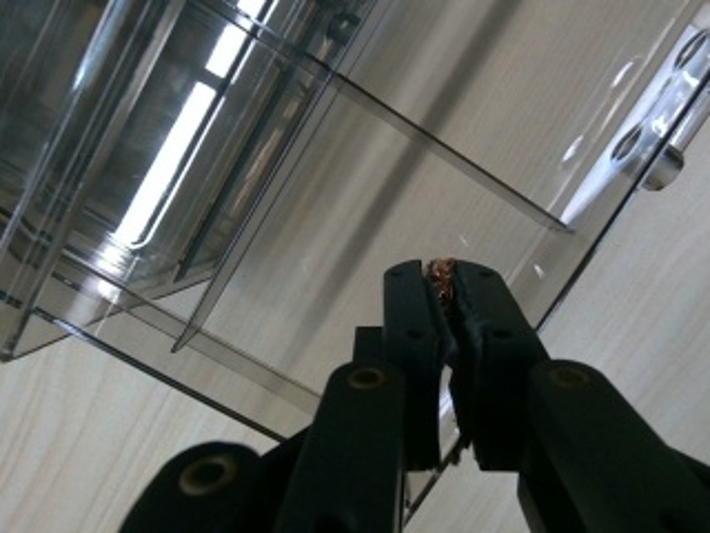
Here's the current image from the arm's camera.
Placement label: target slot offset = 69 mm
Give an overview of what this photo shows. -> A black two-fingered gripper reaches in from the bottom of the view, over a pale surface with a wood-like grain. Beyond it is a clear plastic structure with thin upright panels and bright reflections, and a shiny metal fitting sits at the upper right.
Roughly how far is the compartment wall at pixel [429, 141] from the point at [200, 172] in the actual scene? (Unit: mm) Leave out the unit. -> 91
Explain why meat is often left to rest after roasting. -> Resting lets the juices settle back through the meat, so less runs out when it is carved.
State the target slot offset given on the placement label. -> The target slot offset is 69 mm.
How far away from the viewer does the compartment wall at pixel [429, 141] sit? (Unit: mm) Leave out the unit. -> 185
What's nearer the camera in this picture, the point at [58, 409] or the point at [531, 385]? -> point at [531, 385]
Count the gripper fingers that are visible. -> Two fingers
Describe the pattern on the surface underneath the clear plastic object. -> The pale surface has a streaky, wood-like grain.
